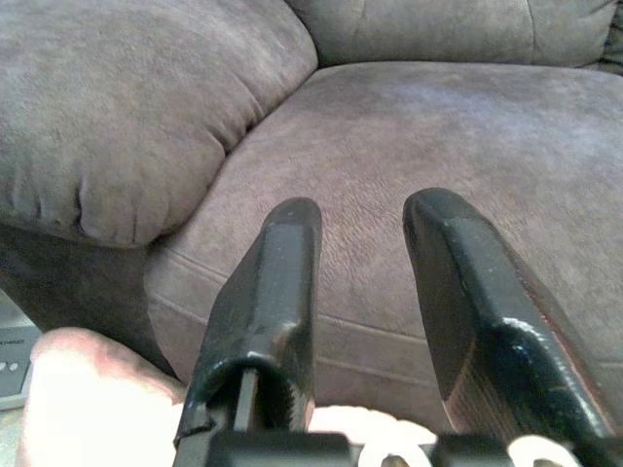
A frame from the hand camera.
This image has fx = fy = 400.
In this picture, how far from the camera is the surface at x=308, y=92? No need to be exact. Approx. 51 centimeters
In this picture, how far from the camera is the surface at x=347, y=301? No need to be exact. Approx. 29 centimeters
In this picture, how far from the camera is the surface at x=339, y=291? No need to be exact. Approx. 29 centimeters
